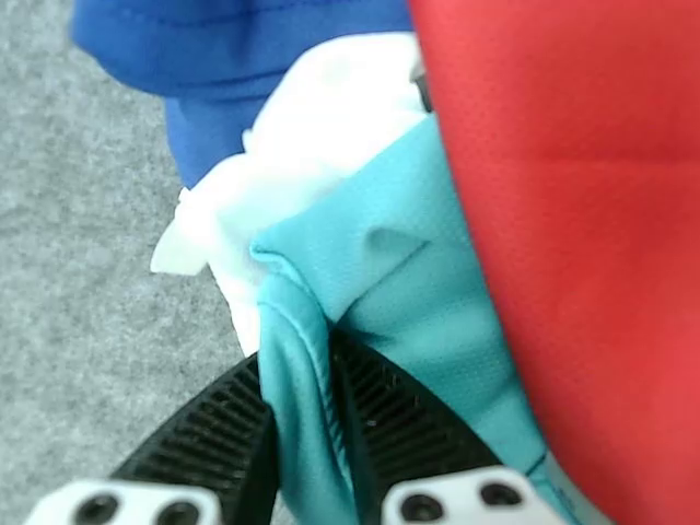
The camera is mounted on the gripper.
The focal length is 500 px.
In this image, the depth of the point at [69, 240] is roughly 0.135 m.
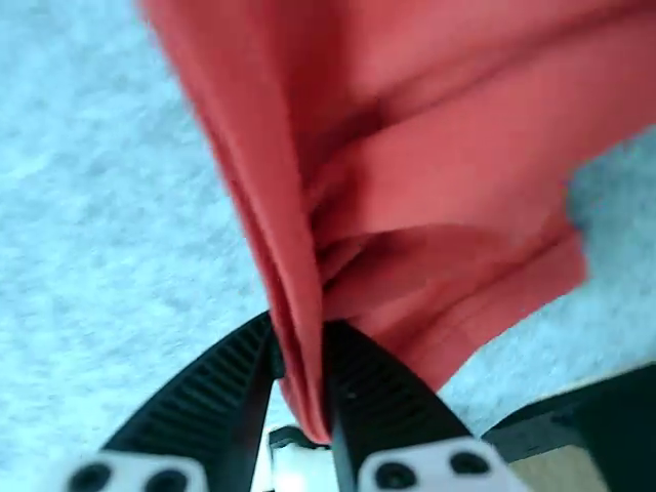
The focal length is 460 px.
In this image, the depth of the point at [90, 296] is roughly 0.164 m.
